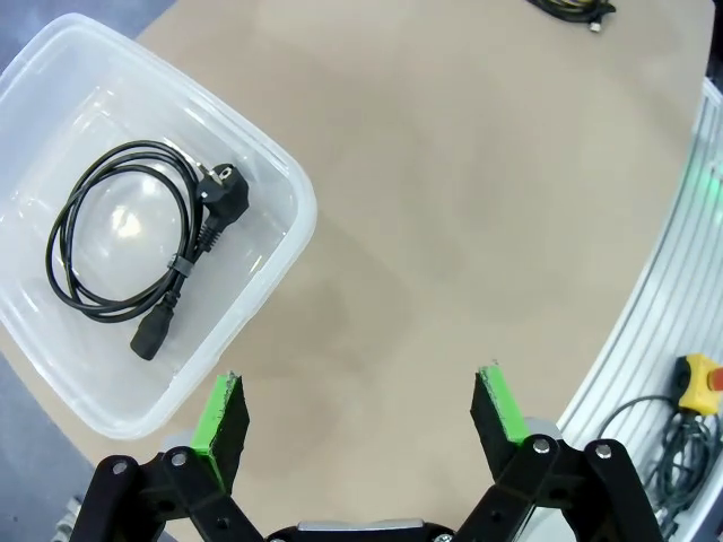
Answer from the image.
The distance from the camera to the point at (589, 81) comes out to 0.383 metres.
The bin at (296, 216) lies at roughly 0.245 metres from the camera.
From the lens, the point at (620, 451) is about 0.086 metres away.
